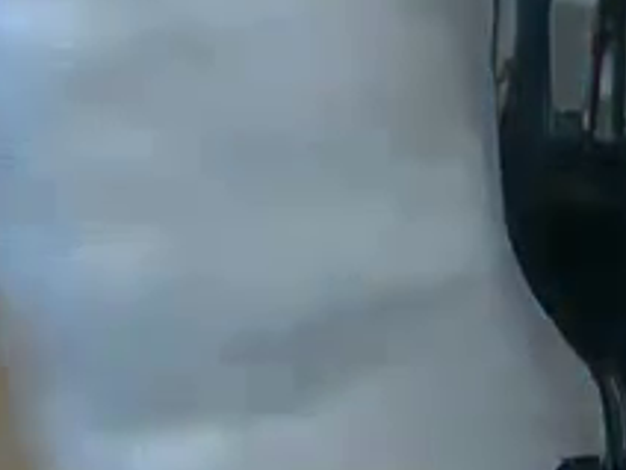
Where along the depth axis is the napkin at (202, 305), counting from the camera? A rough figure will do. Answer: 12 centimeters.
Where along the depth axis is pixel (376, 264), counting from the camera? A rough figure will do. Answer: 11 centimeters.
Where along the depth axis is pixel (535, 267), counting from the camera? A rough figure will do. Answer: 10 centimeters.
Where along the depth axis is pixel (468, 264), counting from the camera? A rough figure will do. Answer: 11 centimeters.
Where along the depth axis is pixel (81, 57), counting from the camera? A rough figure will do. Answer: 11 centimeters.
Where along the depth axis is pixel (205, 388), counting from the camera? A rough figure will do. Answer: 12 centimeters.
